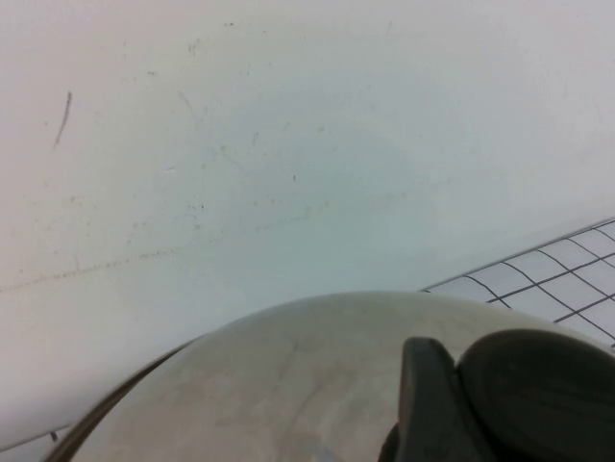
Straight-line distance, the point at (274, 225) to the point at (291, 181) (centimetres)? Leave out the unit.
3.3
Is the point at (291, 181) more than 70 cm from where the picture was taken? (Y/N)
N
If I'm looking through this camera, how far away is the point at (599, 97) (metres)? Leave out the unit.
0.526
